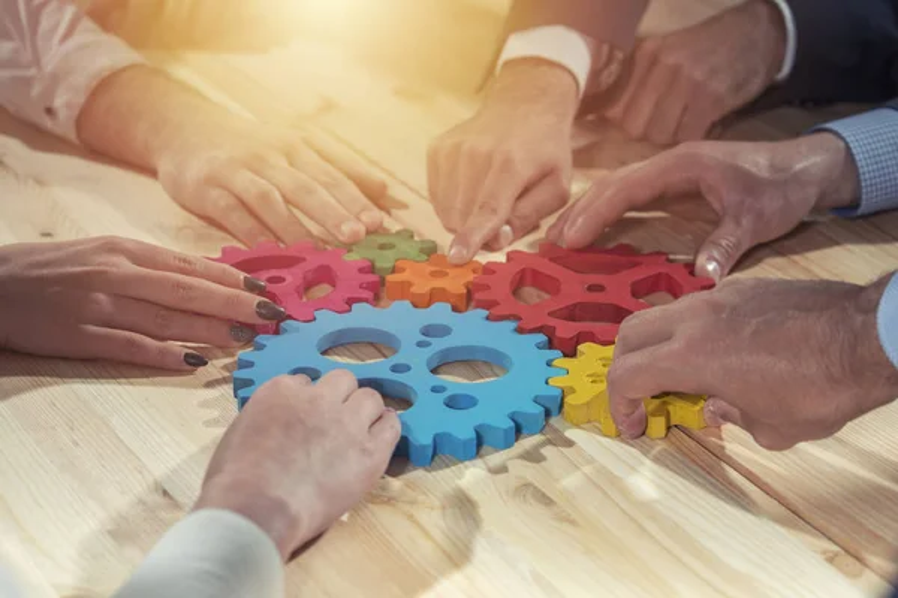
**Compare the red gear at x=579, y=289 with the yellow gear at x=596, y=396 and say which is bigger.**
red gear

**Is the large blue gear at x=416, y=378 the larger one, or is the dress shirt cuff at x=553, y=50?**
large blue gear

**How far off is the dress shirt cuff at x=553, y=50 from whoever took this picture? In centimeters, please.**
161

**The length of the green gear at x=391, y=250 is what? In centimeters, please.**
7

